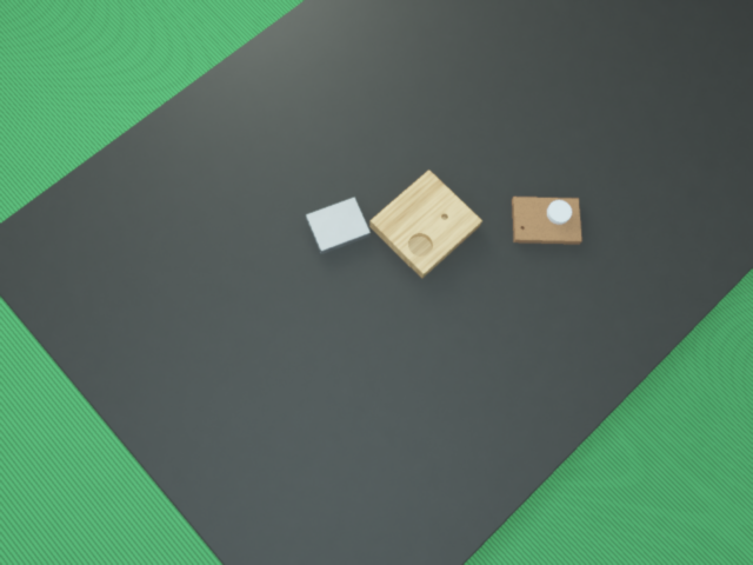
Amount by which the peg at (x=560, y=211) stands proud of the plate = 0.008 m
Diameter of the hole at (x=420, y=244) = 0.029 m
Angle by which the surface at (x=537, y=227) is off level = 0°
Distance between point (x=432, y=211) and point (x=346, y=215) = 0.102 m
